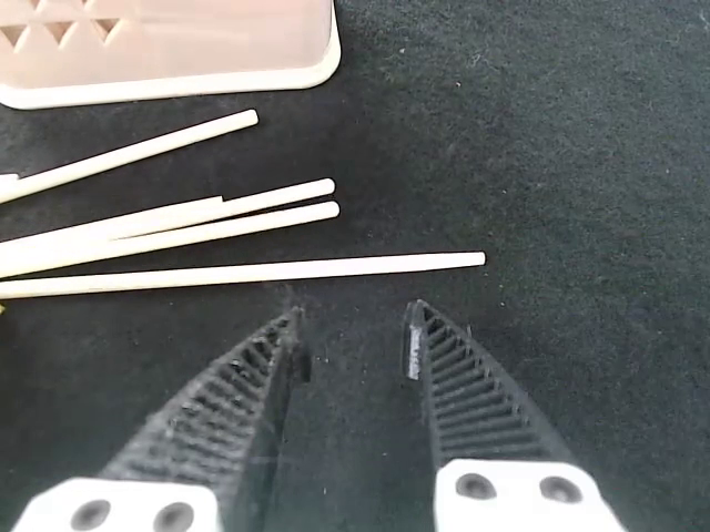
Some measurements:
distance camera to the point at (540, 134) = 20.9 centimetres
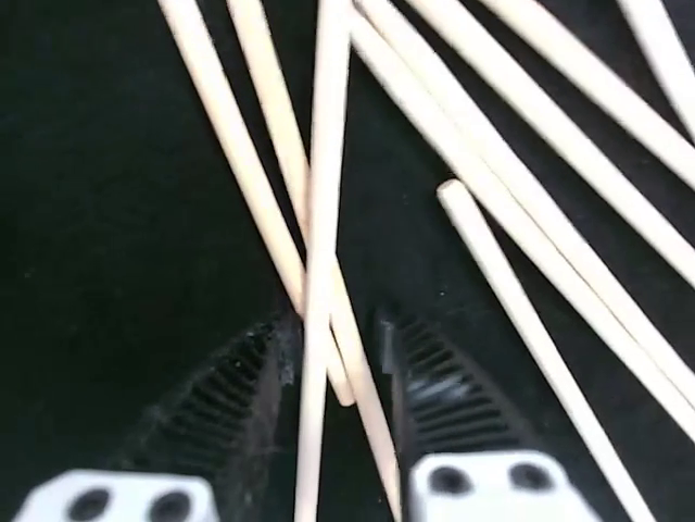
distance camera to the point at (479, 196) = 11.0 centimetres
